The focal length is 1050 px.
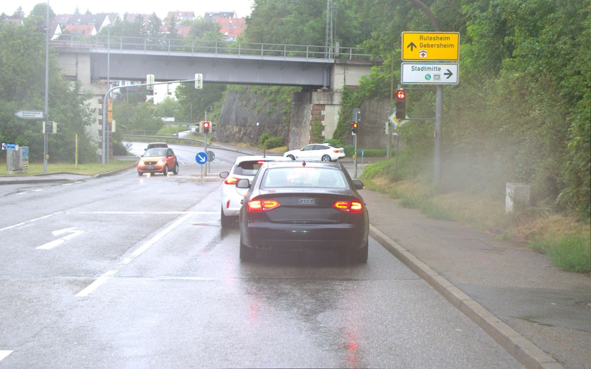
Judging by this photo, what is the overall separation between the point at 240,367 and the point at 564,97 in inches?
525

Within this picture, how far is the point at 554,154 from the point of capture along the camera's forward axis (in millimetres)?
19620

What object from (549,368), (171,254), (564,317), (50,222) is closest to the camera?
(549,368)

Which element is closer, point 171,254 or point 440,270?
point 440,270

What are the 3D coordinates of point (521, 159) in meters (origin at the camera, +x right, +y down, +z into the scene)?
(4.66, -0.44, 21.52)

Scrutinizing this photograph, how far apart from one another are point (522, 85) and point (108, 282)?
13.2 metres

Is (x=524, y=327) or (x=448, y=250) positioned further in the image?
(x=448, y=250)

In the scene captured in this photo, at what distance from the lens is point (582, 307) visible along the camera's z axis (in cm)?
973

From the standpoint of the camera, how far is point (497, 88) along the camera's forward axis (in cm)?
2715

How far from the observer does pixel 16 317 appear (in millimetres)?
9226

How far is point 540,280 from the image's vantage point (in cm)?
1172

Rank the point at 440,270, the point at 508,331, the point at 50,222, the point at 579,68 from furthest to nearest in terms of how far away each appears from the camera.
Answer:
the point at 50,222 → the point at 579,68 → the point at 440,270 → the point at 508,331

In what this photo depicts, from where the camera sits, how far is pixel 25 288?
1104 cm

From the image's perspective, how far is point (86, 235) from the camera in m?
17.5

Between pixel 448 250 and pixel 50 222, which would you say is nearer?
pixel 448 250

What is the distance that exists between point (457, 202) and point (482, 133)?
384 cm

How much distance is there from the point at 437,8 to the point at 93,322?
1322 inches

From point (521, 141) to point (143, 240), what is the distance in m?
8.72

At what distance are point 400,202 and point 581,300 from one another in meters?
17.4

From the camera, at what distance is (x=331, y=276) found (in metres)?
13.7

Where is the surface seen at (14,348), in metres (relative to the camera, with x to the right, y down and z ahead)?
(-2.07, 1.24, 7.83)

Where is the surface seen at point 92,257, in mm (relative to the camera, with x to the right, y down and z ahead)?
(-2727, 1034, 14288)

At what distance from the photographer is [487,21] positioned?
32.0m
